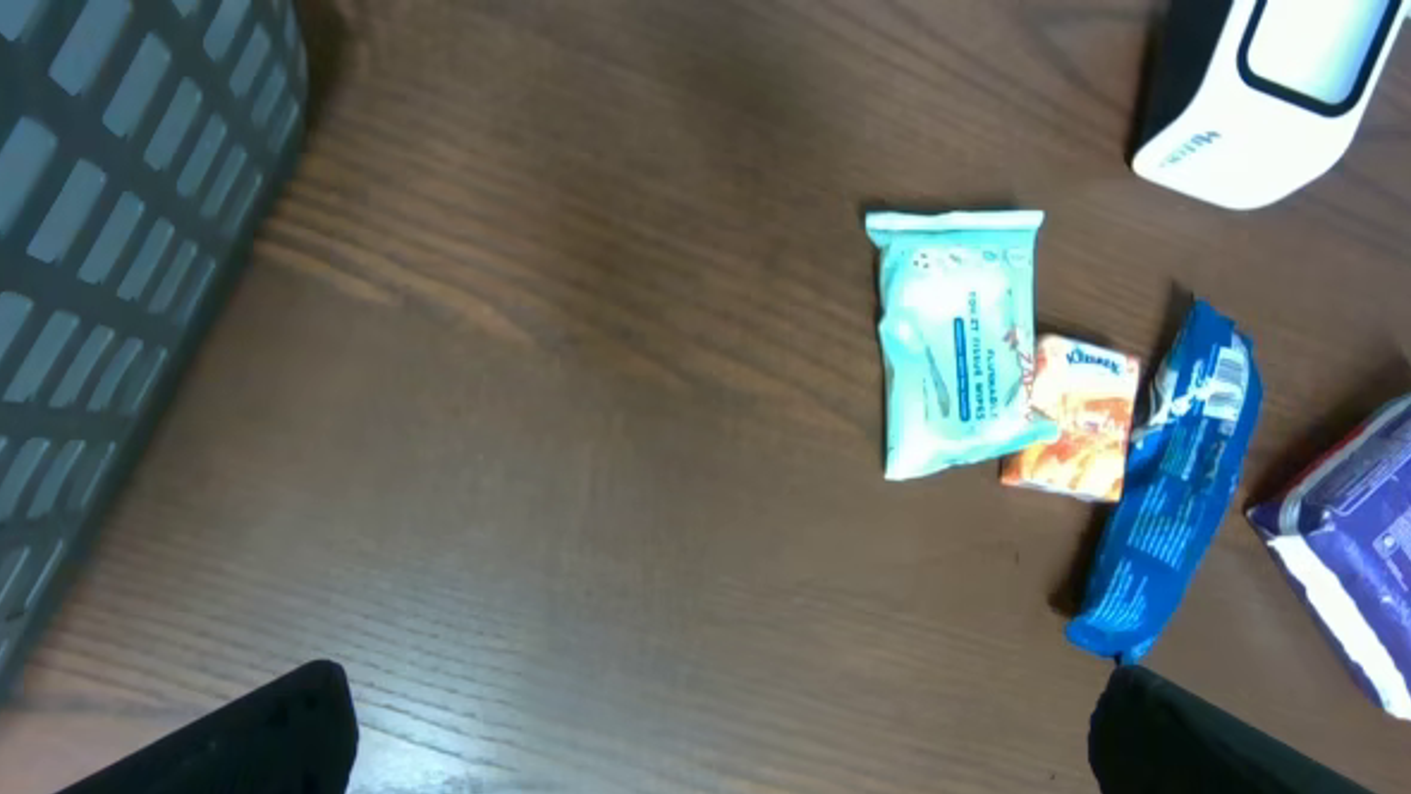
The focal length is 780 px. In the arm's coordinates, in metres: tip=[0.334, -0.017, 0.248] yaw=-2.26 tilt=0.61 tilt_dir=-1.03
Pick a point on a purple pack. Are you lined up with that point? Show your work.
Purple pack: at (1369, 529)
Spot straight below the gripper: (582, 572)
Offset right in the picture ≈ 0.374 m
Offset up in the picture ≈ 0.021 m
Picture right, in the arm's axes = (cos(yaw), sin(yaw)) = (cos(-2.26), sin(-2.26)) = (-0.636, -0.772)
Picture up, in the arm's axes = (-sin(yaw), cos(yaw)) = (0.772, -0.636)
Move = offset right × picture right + offset up × picture up = 0.374 × (-0.636, -0.772) + 0.021 × (0.772, -0.636) = (-0.222, -0.302) m
New position = tip + move = (0.334, -0.017) + (-0.222, -0.302) = (0.112, -0.319) m
Length of the move = √((-0.222)² + (-0.302)²) = 0.375 m
Lined up (within 0.02 m)? 0.375 ≥ 0.02, so no
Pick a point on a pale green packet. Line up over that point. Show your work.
Pale green packet: at (955, 273)
Spot straight below the gripper: (582, 572)
Offset right in the picture ≈ 0.169 m
Offset up in the picture ≈ 0.141 m
Picture right, in the arm's axes = (cos(yaw), sin(yaw)) = (cos(-2.26), sin(-2.26)) = (-0.636, -0.772)
Picture up, in the arm's axes = (-sin(yaw), cos(yaw)) = (0.772, -0.636)
Move = offset right × picture right + offset up × picture up = 0.169 × (-0.636, -0.772) + 0.141 × (0.772, -0.636) = (0.001, -0.220) m
New position = tip + move = (0.334, -0.017) + (0.001, -0.220) = (0.335, -0.237) m
Length of the move = √(0.001² + (-0.220)²) = 0.220 m
Lined up to begin with (within 0.02 m)? 0.220 ≥ 0.02, so no
